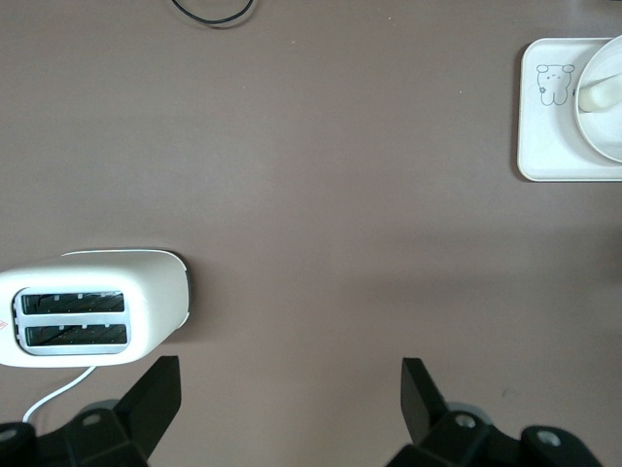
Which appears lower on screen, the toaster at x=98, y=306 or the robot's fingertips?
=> In the image, the robot's fingertips appear lower than the toaster at x=98, y=306.
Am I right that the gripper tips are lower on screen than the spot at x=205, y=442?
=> No.
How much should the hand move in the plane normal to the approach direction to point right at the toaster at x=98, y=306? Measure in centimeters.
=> Go 28.3 cm left and 6.2 cm down.
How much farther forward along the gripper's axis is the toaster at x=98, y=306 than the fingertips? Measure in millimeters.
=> Around 339 mm forward.
